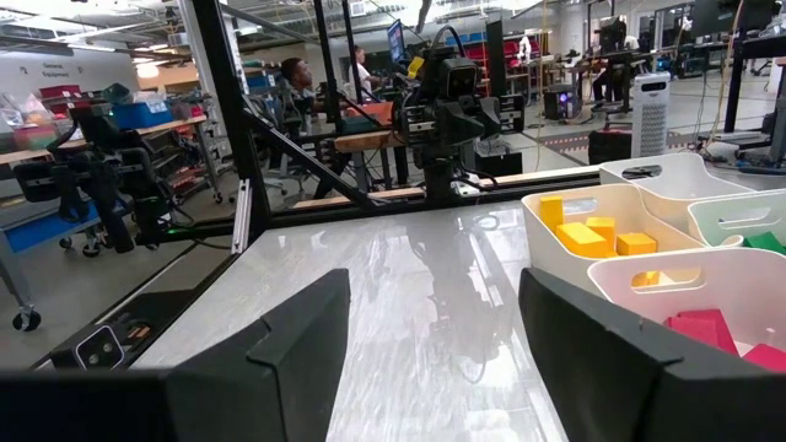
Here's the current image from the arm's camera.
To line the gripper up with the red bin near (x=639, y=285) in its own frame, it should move 20 centimeters to the right and 11 centimeters down.
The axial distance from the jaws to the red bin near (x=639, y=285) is 20 centimeters.
